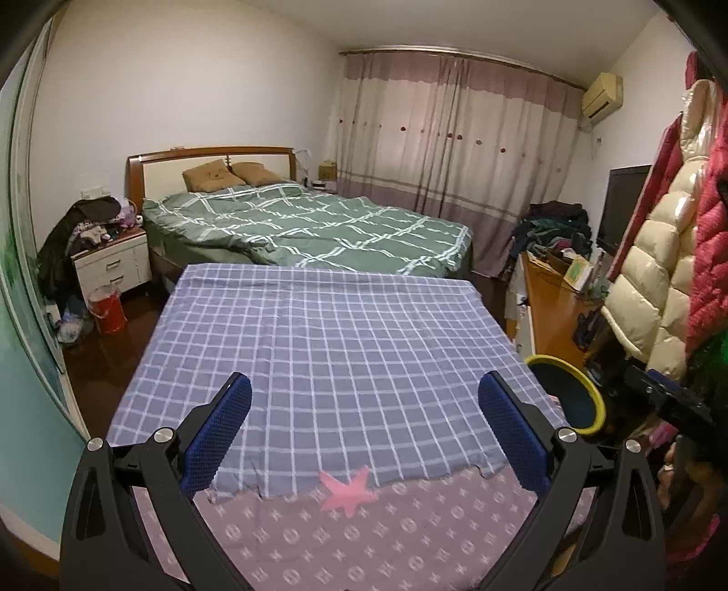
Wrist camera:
So how far is point [572, 134] from point [290, 139] in centimetres? A rough figure will do. Return JSON. -> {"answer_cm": 318}
I need to know which is nearer the camera, point [445, 248] or point [572, 134]. Return JSON. -> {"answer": "point [445, 248]"}
Which has the larger depth value, point [374, 233] or point [317, 238]? Return JSON. -> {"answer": "point [374, 233]"}
What's the distance to point [290, 139] from the camera position in centimetres? A rough figure will do. Return JSON. -> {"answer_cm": 276}
Point [286, 184] is how far from the camera in centimetres? A rough figure will do. Return JSON. -> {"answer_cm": 244}
